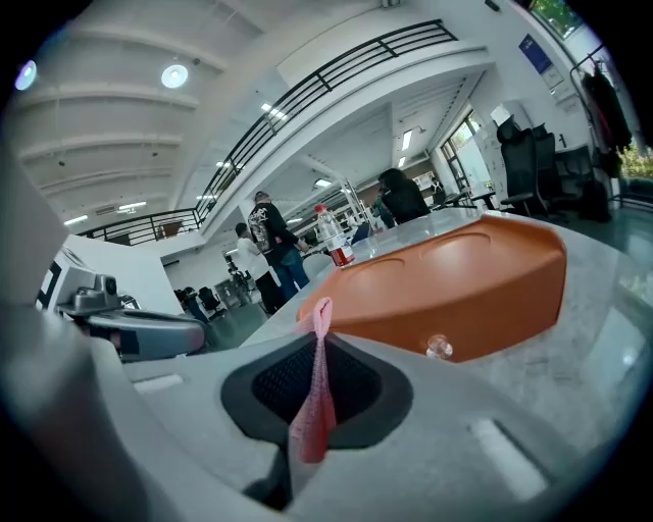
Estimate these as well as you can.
Please identify which of the box at pixel <458, 281> and the spot at pixel <273, 307> is nearest the camera. -> When the box at pixel <458, 281> and the spot at pixel <273, 307> are compared by distance to the camera, the closer is the box at pixel <458, 281>.
The cloth at pixel <317, 398> is how far from the camera? -> In this image, the depth of the cloth at pixel <317, 398> is roughly 8.1 cm.
How far does the spot at pixel <256, 181> lie from the point of view of this shot? -> The depth of the spot at pixel <256, 181> is 274.6 cm.
